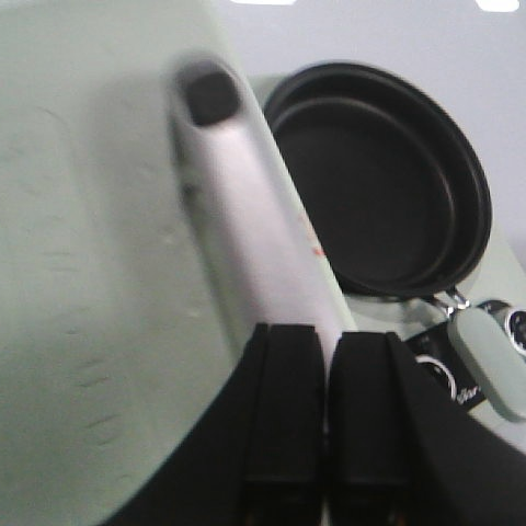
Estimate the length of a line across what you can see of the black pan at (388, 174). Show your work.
True size ≈ 15.7 cm
Opposite edges: (338, 64), (439, 290)
Apparent size = √((439 - 338)² + (290 - 64)²) = 248 px
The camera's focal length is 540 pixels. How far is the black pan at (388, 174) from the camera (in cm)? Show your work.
Distance = focal length × true size / apparent size = 540 × 15.7 / 248 = 34.2 cm
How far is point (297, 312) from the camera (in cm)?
15.2
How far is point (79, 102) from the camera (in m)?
0.21
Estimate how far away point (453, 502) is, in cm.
6.2
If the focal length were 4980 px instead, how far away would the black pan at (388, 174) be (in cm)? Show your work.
Distance = focal length × true size / apparent size = 4980 × 15.7 / 248 = 315.3 cm
